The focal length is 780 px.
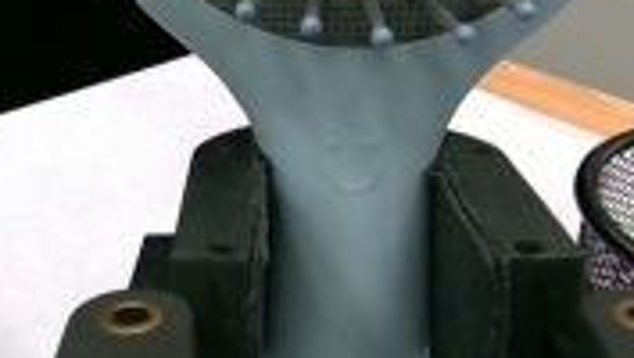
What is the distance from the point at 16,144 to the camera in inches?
16.68

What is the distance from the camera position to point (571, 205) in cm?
37.6

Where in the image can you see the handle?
(349, 238)

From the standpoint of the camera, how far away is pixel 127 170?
40.2 cm

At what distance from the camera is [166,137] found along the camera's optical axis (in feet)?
1.415

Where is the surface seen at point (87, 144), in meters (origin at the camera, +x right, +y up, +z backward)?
(-0.127, 0.019, -0.425)

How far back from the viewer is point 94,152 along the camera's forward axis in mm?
417

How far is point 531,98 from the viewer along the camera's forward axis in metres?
0.524

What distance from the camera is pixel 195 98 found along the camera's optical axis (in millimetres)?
478

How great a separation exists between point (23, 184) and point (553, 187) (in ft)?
0.868

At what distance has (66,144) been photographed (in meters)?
0.424

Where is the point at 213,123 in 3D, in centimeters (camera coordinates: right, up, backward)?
(-6.1, 3.3, -45.0)
